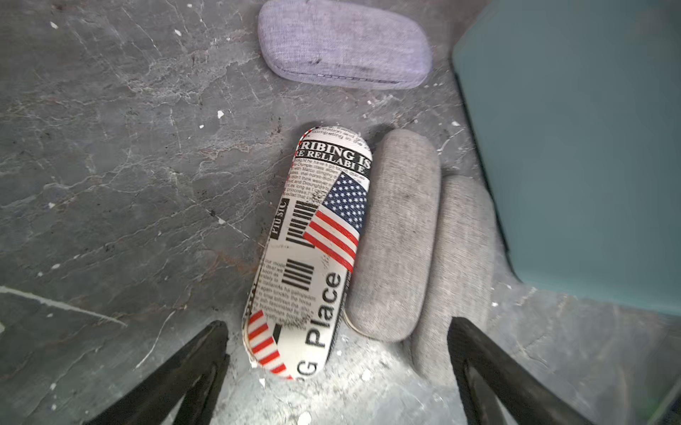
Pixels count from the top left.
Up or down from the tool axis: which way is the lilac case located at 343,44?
up
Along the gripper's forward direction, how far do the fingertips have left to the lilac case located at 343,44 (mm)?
162 mm
